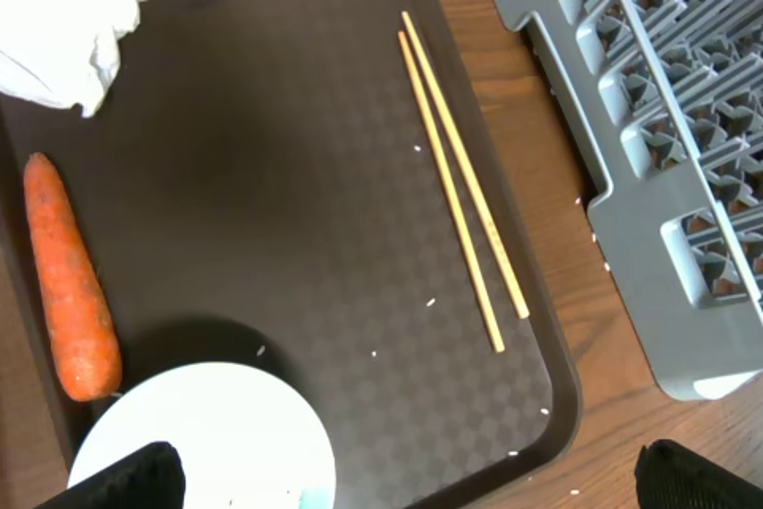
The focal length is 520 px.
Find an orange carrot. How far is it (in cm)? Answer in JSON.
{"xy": [69, 294], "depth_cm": 25.9}
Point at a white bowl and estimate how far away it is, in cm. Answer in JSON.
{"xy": [203, 466], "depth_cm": 27.3}
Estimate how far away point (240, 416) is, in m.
0.273
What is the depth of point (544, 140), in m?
0.408
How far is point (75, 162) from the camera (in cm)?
29.3
